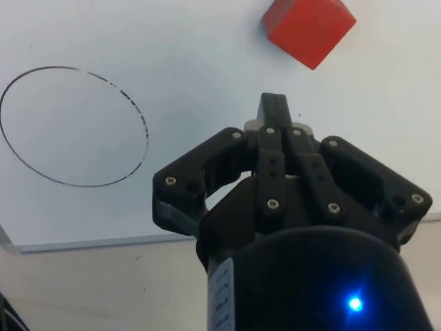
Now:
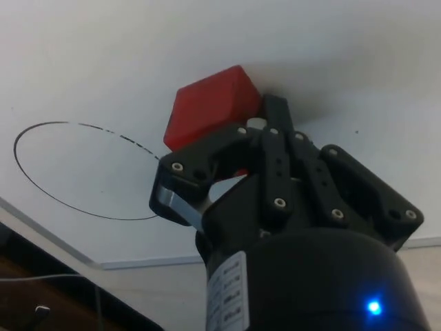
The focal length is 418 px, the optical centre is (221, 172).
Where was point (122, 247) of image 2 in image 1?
[56, 222]
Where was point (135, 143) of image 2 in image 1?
[129, 101]
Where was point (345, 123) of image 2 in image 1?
[293, 106]
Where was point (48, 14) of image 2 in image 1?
out of view
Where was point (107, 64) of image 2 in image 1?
[140, 23]
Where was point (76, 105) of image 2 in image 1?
[94, 54]
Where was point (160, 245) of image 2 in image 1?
[97, 221]
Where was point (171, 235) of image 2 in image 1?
[116, 208]
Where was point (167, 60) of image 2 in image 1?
[188, 30]
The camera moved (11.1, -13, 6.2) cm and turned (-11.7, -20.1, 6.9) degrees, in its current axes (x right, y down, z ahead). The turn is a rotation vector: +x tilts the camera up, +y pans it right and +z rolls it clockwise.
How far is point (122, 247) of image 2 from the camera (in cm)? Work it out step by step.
In image 1: (56, 222)
Lens distortion: small
With the camera's turn undone = (56, 222) rotated by (11.7, 20.1, -6.9) degrees = (213, 145)
Parallax in y = 145 - 247 = -102 px
Pixels from centre = 145 - 172 = -27 px
Depth = (focal length * move down - pixels from centre * move ahead) / parallax = (418 * (-13) - (-27) * 6.2) / (-102) = (-5434 - (-167.4)) / (-102) = -5266.6 / (-102) = 51.6 cm
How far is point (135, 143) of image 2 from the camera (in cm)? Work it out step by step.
In image 1: (129, 101)
Lens distortion: small
With the camera's turn undone = (129, 101) rotated by (11.7, 20.1, -6.9) degrees = (263, 14)
Parallax in y = 14 - 143 = -129 px
Pixels from centre = 14 - 172 = -158 px
Depth = (focal length * move down - pixels from centre * move ahead) / parallax = (418 * (-13) - (-158) * 6.2) / (-129) = (-5434 - (-979.6)) / (-129) = -4454.4 / (-129) = 34.5 cm
